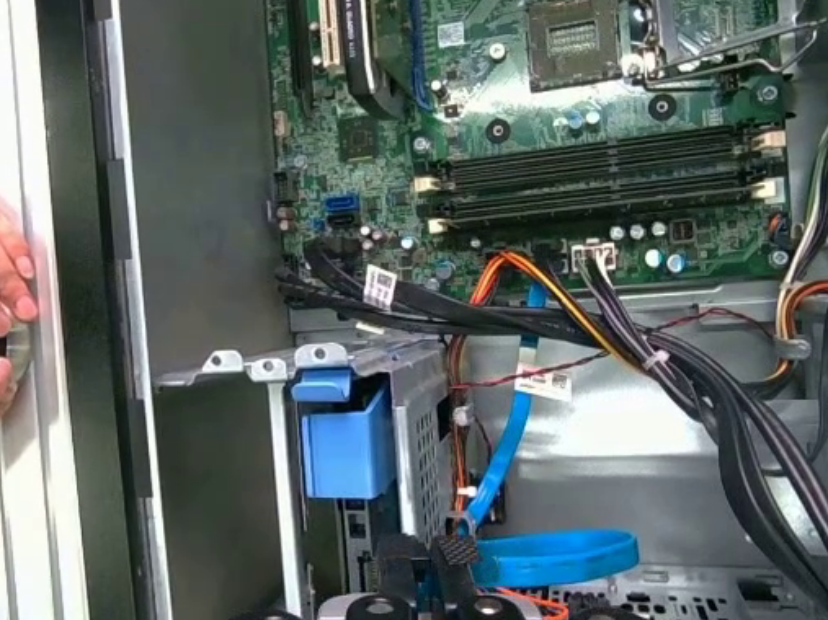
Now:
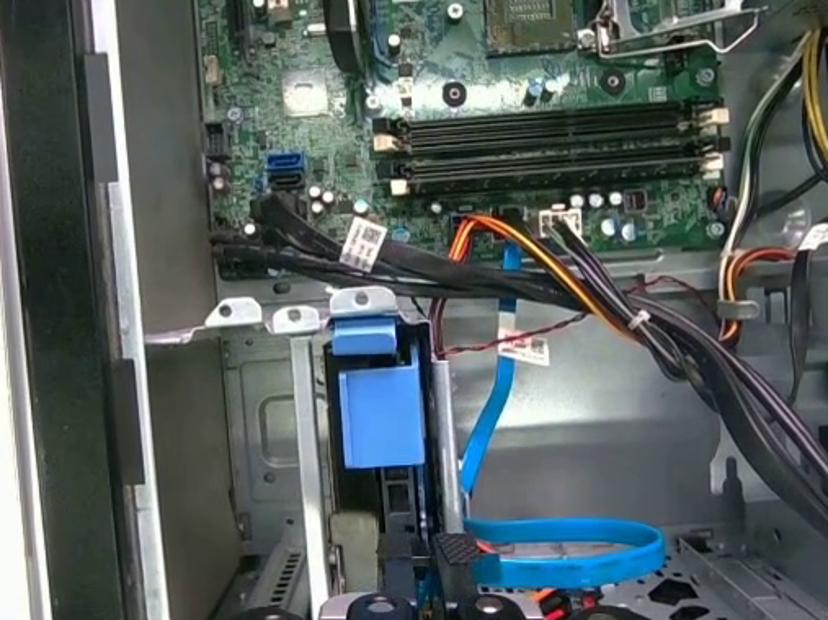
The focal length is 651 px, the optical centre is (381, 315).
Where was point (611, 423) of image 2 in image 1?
[667, 456]
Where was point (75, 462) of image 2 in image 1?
[100, 477]
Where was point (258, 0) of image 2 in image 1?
[316, 59]
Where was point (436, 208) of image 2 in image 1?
[475, 243]
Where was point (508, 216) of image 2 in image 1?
[540, 251]
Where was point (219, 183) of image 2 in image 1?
[284, 225]
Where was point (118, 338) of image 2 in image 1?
[133, 383]
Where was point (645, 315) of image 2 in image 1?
[663, 355]
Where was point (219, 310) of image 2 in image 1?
[212, 359]
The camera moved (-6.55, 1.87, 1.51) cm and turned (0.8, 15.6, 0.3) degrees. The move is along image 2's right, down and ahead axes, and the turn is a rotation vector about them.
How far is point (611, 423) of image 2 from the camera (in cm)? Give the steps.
In image 1: (667, 456)
Lens distortion: small
Without the rotation = (667, 456) rotated by (-0.8, -15.6, -0.3) degrees = (475, 454)
Disparity in x = 475 - 611 = -136 px
Pixels from centre = 475 - 381 = 94 px
Depth = (focal length * move right - pixels from centre * move ahead) / disparity = (651 * (-6.55) - 94 * 1.51) / (-136) = (-4264.05 - 141.94) / (-136) = -4405.99 / (-136) = 32.4 cm
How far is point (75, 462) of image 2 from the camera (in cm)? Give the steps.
In image 1: (100, 477)
Lens distortion: small
Without the rotation = (100, 477) rotated by (-0.8, -15.6, -0.3) degrees = (-146, 519)
Disparity in x = -146 - 75 = -221 px
Pixels from centre = -146 - 381 = -527 px
Depth = (focal length * move right - pixels from centre * move ahead) / disparity = (651 * (-6.55) - (-527) * 1.51) / (-221) = (-4264.05 - (-795.77)) / (-221) = -3468.28 / (-221) = 15.7 cm
